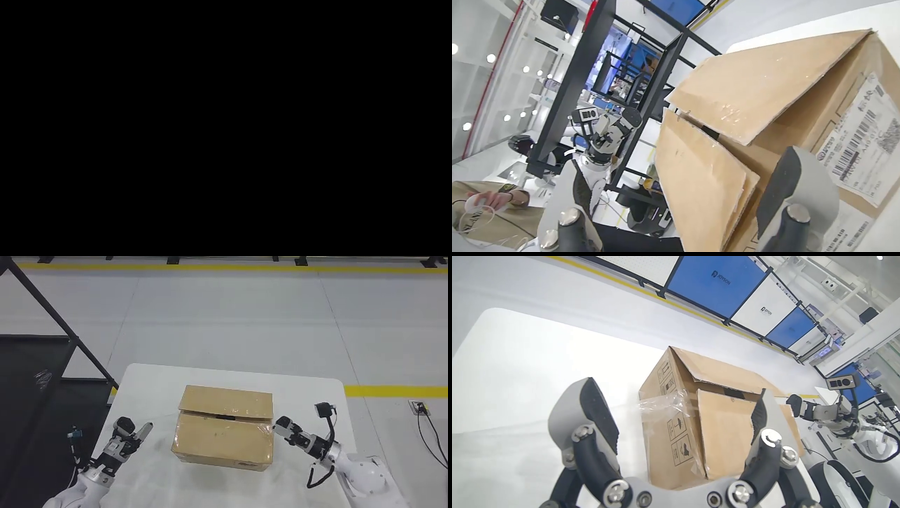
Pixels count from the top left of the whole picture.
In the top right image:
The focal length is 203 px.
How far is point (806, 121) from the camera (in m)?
0.147
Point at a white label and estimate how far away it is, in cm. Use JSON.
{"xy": [867, 132], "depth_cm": 15.4}
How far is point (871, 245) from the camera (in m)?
0.201
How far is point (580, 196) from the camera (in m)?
0.092
